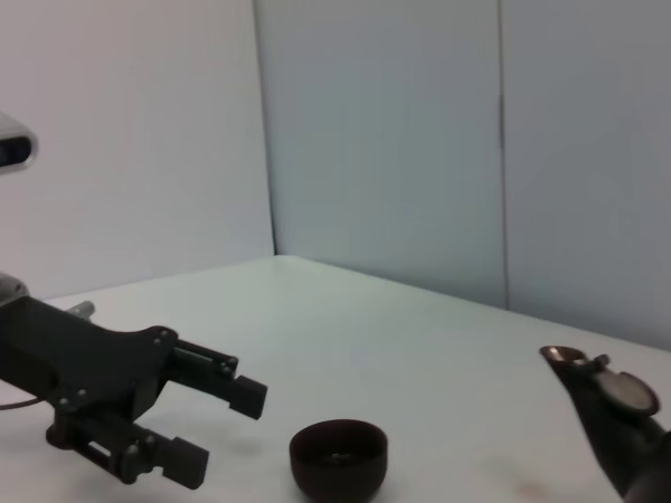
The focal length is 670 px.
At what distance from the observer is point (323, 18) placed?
0.783 metres

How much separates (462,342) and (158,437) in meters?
0.321

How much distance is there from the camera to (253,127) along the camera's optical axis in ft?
2.944

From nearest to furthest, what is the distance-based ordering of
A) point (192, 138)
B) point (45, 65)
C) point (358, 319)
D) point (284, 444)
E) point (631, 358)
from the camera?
point (284, 444), point (631, 358), point (358, 319), point (45, 65), point (192, 138)

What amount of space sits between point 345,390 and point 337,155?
39.0cm

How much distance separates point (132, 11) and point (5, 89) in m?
0.167

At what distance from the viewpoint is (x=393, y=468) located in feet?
1.256

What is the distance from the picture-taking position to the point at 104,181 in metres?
0.790

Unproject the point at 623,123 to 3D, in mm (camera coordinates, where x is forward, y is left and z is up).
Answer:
(535, -226, 100)

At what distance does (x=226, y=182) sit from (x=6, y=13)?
12.11 inches

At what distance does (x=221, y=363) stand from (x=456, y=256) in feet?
1.285

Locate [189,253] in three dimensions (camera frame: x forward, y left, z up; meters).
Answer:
(0.868, 0.187, -0.002)

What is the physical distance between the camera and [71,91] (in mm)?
752

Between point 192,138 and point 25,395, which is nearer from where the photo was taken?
point 25,395

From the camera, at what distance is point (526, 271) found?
0.645m

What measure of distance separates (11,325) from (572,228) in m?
0.449

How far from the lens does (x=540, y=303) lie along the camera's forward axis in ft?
2.099

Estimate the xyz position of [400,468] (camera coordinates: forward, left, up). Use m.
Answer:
(0.382, -0.037, -0.123)

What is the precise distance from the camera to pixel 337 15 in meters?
0.764

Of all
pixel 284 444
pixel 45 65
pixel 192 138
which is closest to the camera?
pixel 284 444

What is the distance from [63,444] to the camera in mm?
326

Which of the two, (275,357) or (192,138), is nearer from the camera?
(275,357)
